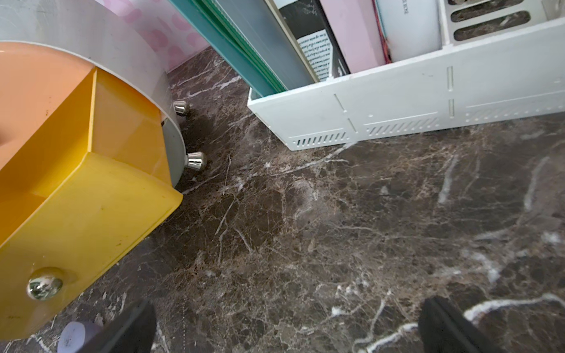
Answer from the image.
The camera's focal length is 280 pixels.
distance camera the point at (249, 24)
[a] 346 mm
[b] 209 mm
[b]
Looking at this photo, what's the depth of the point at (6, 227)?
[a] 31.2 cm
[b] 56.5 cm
[a]
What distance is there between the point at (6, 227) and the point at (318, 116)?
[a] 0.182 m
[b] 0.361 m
[b]
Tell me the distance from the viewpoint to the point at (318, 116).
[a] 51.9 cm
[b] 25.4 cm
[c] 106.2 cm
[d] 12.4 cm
[b]
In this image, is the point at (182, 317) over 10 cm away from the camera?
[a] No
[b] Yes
[b]
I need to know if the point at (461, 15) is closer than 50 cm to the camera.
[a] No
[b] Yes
[b]
